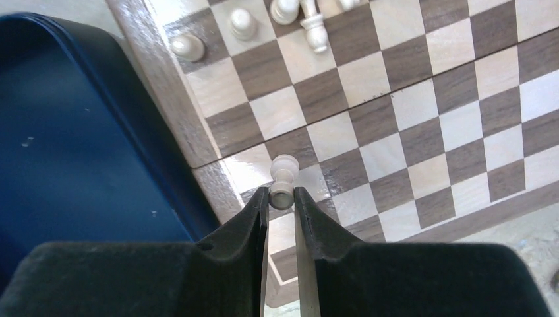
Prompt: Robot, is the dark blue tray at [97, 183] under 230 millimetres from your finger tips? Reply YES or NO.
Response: YES

